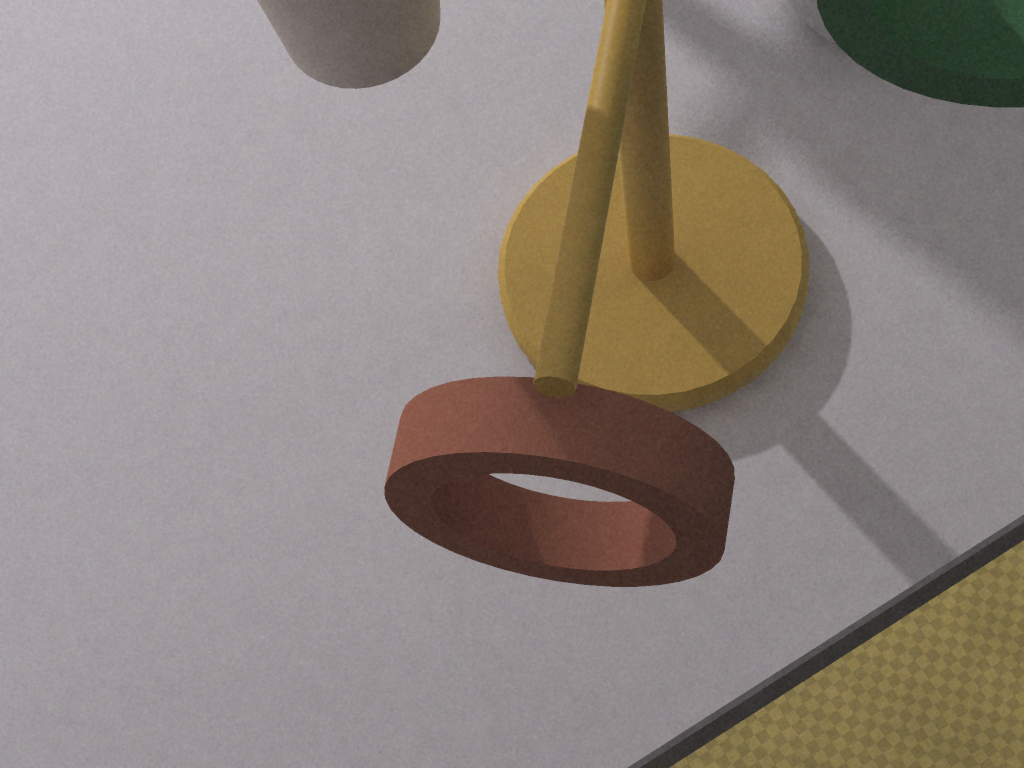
[request] How much distance separates the camera from point (x=755, y=346)? Tell me briefly.
[reply] The estimated depth of point (x=755, y=346) from the camera is 72.8 centimeters.
[request] Of point (x=645, y=151) and point (x=78, y=102), which sits deeper in the scene? Tell me briefly.
[reply] Ranking point (x=645, y=151) and point (x=78, y=102) by depth, the farther comes out as point (x=78, y=102).
[request] How far is point (x=675, y=136) from me, looking through this camera? Tell me briefly.
[reply] Along the camera's viewing axis, point (x=675, y=136) is 77.4 centimeters out.
[request] Which would the camera see as farther away: point (x=319, y=45) or point (x=292, y=685)? Tell me briefly.
[reply] Between point (x=319, y=45) and point (x=292, y=685), the one lying at greater depth is point (x=292, y=685).
[request] What is the true 3D distance from point (x=319, y=45) to point (x=645, y=151)? Tell me briefly.
[reply] Point (x=645, y=151) lies at a distance from point (x=319, y=45) of about 14.4 centimeters.
